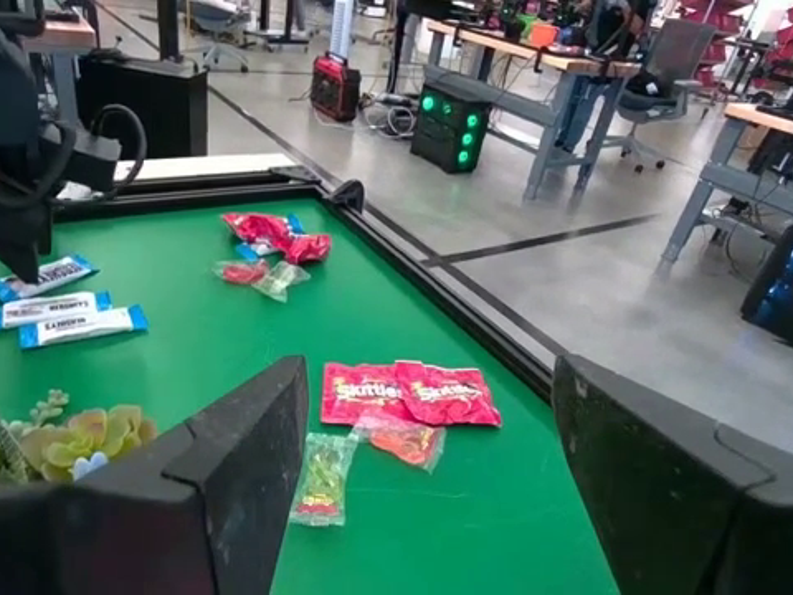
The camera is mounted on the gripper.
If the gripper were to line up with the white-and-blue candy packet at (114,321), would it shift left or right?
Left, as far as I can tell.

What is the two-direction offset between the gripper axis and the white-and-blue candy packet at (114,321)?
You'd move 24.6 cm left and 13.4 cm down.

